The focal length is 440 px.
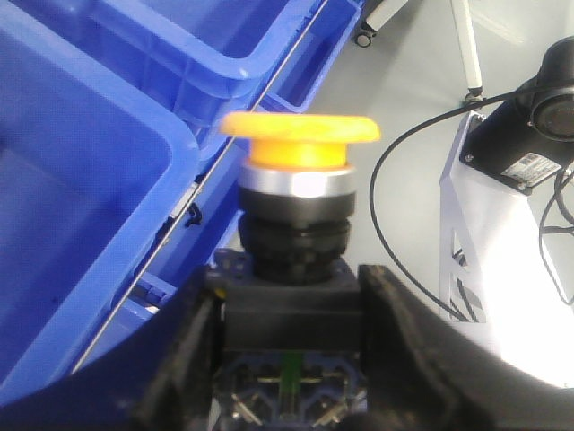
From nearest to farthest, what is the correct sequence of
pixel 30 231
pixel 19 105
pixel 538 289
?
pixel 19 105 → pixel 30 231 → pixel 538 289

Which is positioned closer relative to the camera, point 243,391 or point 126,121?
point 243,391

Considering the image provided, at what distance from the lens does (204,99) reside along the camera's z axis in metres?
0.293

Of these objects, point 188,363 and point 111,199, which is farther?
point 111,199

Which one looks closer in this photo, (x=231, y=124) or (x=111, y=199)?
(x=231, y=124)

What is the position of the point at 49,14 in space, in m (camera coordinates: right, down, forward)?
(-0.152, -0.116, 0.284)

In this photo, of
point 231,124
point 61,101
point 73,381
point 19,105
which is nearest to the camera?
point 73,381

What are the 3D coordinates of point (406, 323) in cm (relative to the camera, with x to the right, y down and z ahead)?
(2.3, 2.5, 8.6)

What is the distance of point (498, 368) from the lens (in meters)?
0.071

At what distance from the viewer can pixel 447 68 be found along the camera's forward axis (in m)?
1.507

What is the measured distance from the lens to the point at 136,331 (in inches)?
3.43

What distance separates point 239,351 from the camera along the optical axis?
108 mm

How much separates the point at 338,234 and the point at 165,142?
0.155 m

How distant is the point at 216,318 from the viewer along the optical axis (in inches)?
4.22

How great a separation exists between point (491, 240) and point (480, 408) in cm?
46.9

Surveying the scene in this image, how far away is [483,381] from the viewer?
0.220ft

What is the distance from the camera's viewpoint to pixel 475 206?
49.4 centimetres

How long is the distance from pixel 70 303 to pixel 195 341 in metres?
0.126

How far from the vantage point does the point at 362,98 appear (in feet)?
4.468

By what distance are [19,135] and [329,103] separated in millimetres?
1071

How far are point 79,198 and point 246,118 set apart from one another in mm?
313

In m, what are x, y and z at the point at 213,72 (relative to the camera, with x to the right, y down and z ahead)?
(-0.045, -0.073, 0.263)
